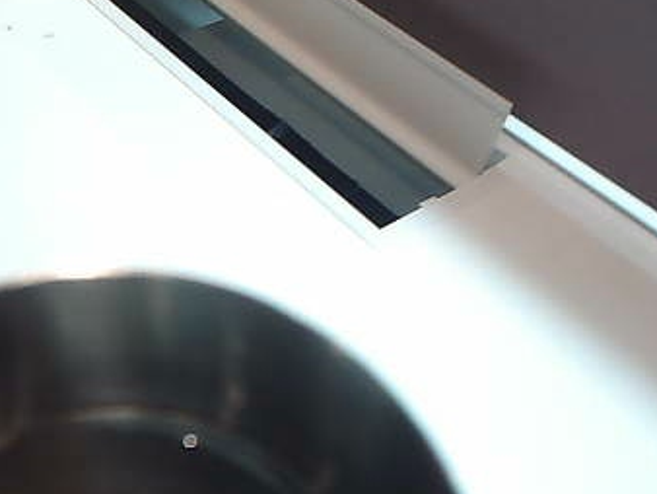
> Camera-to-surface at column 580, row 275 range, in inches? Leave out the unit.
20.9
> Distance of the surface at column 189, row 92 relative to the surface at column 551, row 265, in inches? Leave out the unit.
10.5
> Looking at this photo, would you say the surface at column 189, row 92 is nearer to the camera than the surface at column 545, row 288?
no
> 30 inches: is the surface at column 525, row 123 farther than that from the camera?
no
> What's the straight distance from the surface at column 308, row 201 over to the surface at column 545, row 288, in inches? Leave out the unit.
5.8
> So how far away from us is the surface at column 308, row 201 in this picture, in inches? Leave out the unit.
21.5
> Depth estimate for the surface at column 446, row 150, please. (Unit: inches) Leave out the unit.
23.4
